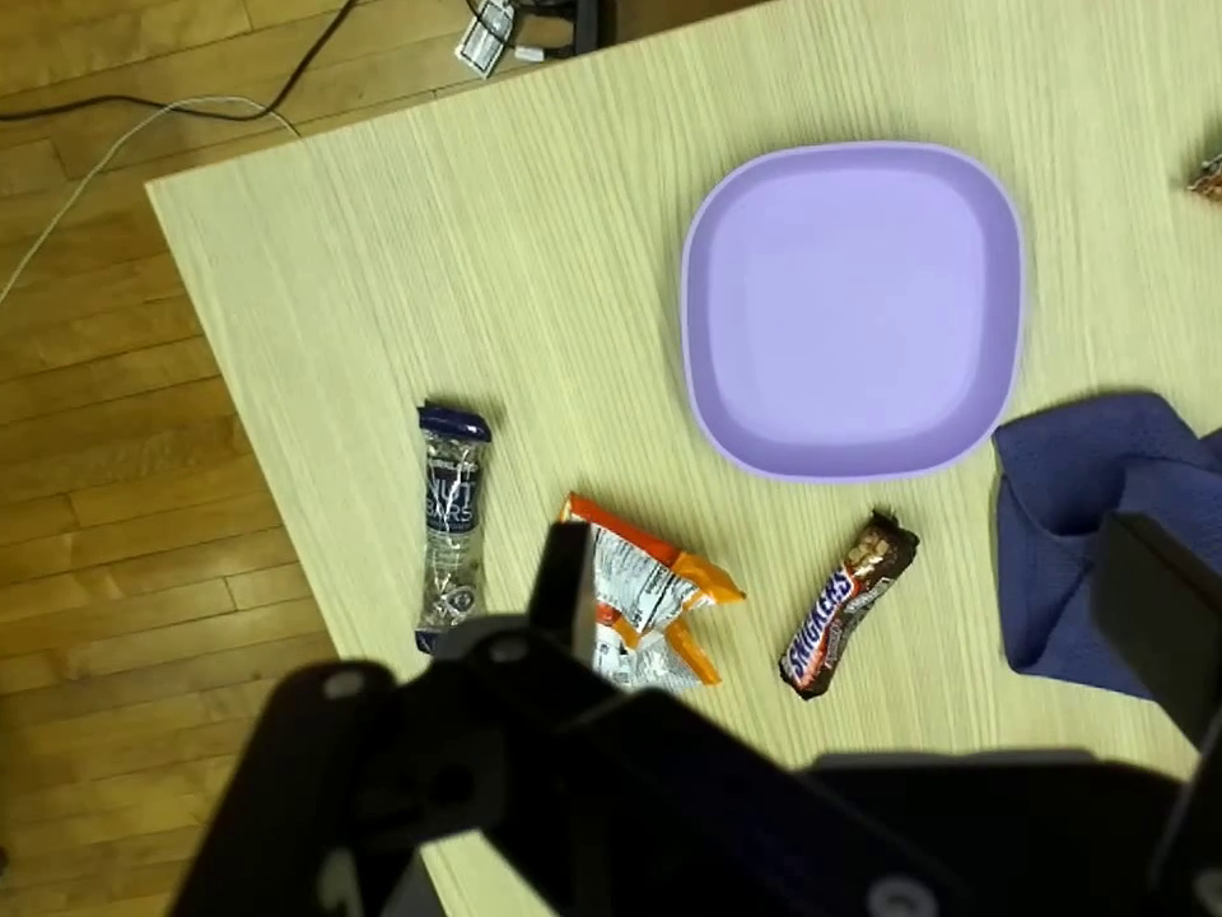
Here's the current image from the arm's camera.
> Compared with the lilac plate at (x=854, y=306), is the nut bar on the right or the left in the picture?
left
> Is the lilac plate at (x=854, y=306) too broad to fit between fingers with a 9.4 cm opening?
yes
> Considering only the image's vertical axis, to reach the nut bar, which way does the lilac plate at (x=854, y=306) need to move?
down
